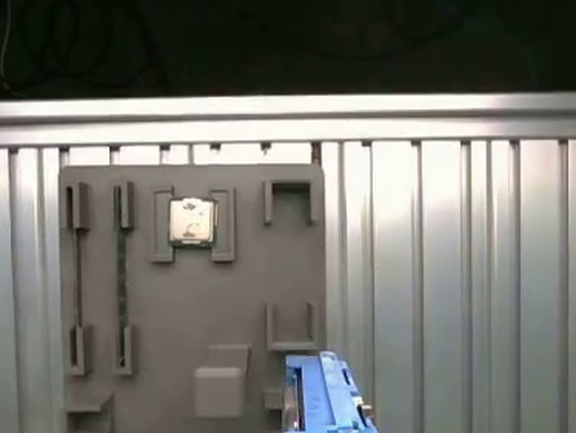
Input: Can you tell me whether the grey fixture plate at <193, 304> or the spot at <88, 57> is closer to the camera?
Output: grey fixture plate at <193, 304>
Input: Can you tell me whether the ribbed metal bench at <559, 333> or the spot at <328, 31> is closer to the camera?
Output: ribbed metal bench at <559, 333>
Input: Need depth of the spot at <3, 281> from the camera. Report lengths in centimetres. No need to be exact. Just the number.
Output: 47
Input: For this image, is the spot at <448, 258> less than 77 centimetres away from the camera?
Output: Yep
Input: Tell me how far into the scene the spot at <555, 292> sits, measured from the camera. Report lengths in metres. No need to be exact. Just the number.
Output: 0.49
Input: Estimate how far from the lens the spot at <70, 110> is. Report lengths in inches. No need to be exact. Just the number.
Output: 19
